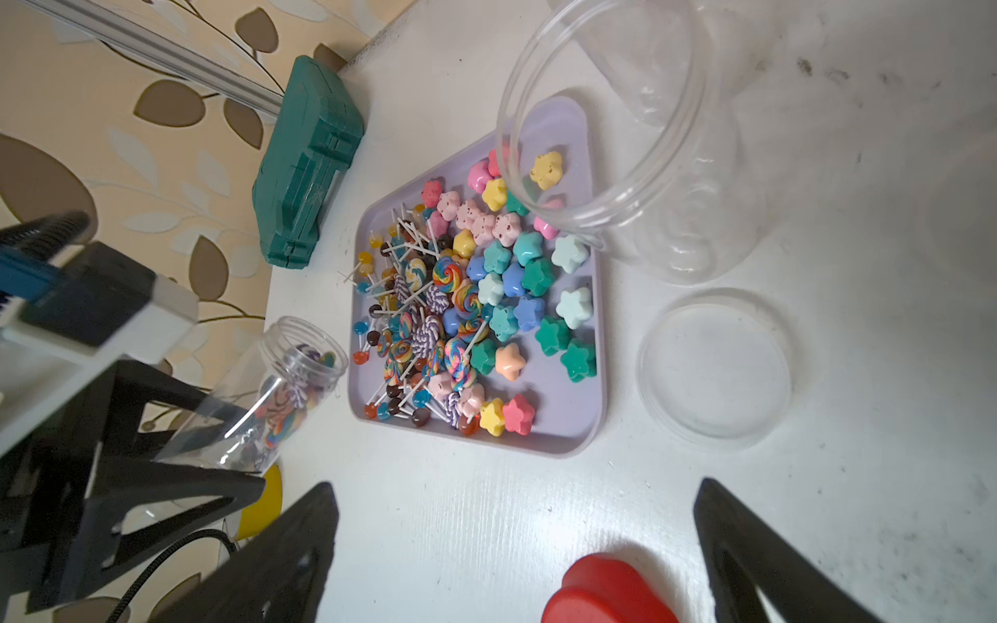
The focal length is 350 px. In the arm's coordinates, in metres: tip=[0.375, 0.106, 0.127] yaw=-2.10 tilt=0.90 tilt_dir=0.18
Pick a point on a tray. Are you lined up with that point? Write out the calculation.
Tray: at (572, 427)
Spot straight below the gripper: (652, 440)
Gap right in the image ~ -0.048 m
Gap up in the image ~ 0.002 m
Image right, in the arm's axes = (cos(yaw), sin(yaw)) = (cos(-2.10), sin(-2.10)) = (-0.505, -0.863)
Image up, in the arm's axes = (-sin(yaw), cos(yaw)) = (0.863, -0.505)
Move = gap right * image right + gap up * image up = -0.048 * (-0.505, -0.863) + 0.002 * (0.863, -0.505) = (0.026, 0.040) m
Target = tip + move = (0.375, 0.106) + (0.026, 0.040) = (0.401, 0.146) m
Distance to move = sqrt(0.026**2 + 0.040**2) = 0.048 m
Lined up (within 0.02 m)? 0.048 >= 0.02, so no
